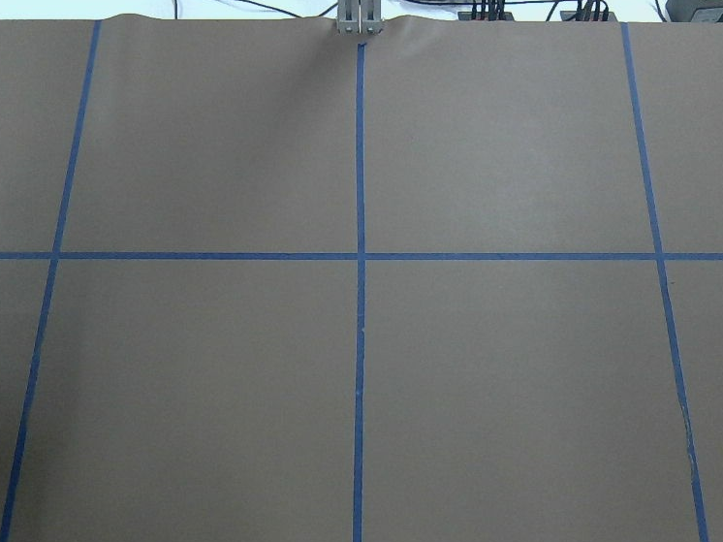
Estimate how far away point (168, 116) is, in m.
0.980
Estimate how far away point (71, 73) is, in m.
0.999
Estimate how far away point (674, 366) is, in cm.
85.2
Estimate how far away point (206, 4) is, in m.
1.203
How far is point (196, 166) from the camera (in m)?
0.944
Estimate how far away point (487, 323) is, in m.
0.868
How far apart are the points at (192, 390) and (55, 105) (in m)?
0.493
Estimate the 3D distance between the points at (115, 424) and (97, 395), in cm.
4.5
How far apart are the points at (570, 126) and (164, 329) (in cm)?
64.0
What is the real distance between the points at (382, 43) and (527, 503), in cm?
70.6
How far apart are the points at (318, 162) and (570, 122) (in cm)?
37.2
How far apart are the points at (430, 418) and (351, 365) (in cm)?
12.0
